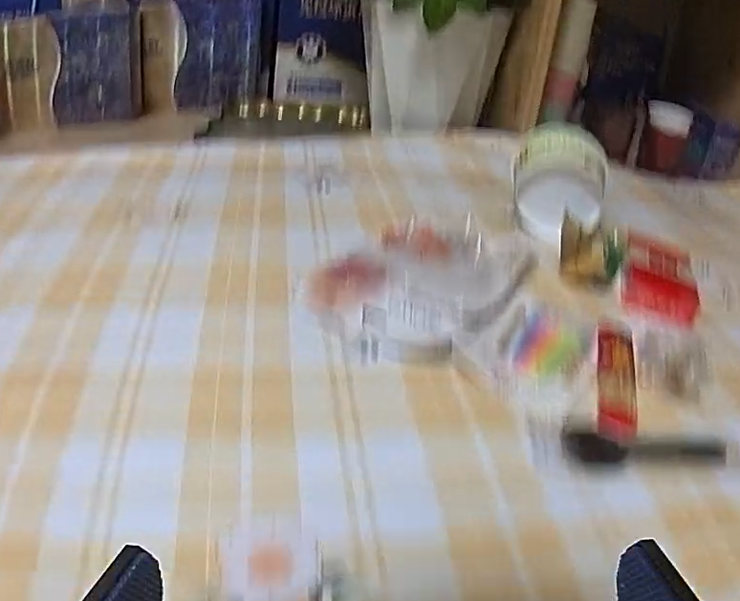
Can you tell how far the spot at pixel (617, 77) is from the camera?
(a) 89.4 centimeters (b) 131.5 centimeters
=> a
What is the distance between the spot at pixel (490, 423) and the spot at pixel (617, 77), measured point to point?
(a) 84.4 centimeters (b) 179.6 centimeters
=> a
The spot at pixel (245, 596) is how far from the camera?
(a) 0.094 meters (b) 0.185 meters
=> b
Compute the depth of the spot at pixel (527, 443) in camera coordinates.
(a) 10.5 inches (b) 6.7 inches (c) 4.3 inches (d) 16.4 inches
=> a
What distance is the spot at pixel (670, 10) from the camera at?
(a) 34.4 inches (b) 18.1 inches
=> a
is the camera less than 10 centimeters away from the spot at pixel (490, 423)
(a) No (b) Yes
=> a
